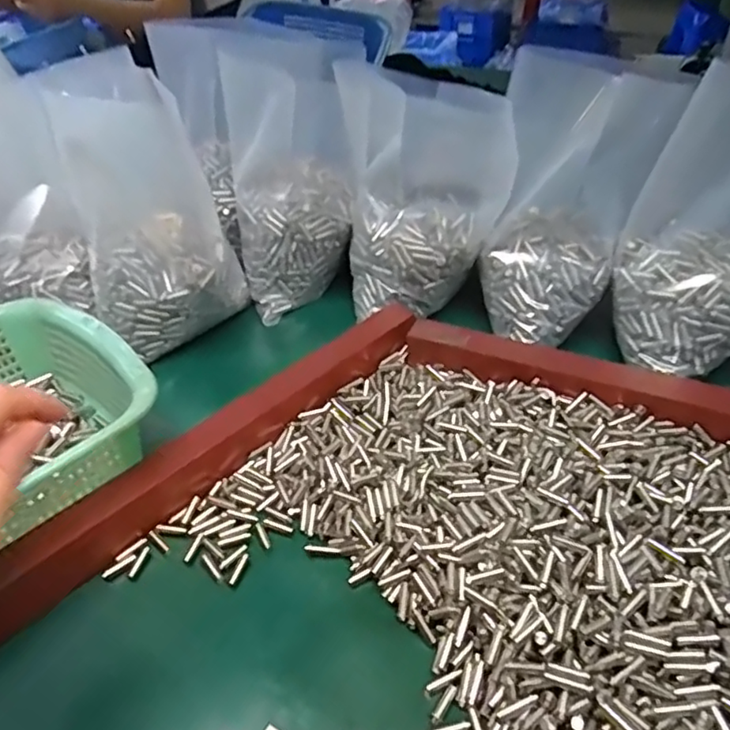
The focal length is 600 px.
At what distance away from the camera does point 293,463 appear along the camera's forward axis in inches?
16.73

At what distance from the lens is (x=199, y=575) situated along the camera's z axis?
14.68 inches

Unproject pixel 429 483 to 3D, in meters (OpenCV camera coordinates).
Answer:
(0.040, 0.074, 0.378)

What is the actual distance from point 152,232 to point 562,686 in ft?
1.561

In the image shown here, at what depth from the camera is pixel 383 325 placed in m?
0.507

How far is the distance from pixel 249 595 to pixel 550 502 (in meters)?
0.187

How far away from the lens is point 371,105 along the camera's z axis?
486 millimetres

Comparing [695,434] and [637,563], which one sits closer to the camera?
[637,563]

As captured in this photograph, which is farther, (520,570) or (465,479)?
(465,479)

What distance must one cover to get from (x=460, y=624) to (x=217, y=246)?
0.366 meters

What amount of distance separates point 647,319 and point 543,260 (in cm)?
9.0

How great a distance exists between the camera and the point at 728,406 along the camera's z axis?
422mm

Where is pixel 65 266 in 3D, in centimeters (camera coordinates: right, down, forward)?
(-26.4, -8.7, 53.3)

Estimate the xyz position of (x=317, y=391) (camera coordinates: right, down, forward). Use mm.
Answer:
(-38, 21, 476)

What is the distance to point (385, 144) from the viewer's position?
1.619 feet

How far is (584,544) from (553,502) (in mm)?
30

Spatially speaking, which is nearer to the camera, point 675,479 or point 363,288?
point 675,479

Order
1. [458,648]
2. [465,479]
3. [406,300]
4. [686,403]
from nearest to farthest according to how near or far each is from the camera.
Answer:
[458,648] → [465,479] → [686,403] → [406,300]

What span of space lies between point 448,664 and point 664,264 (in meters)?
0.329

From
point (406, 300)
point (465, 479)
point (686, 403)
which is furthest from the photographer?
point (406, 300)

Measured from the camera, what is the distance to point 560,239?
506 millimetres

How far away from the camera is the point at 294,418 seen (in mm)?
454

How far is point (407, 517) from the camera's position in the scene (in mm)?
373
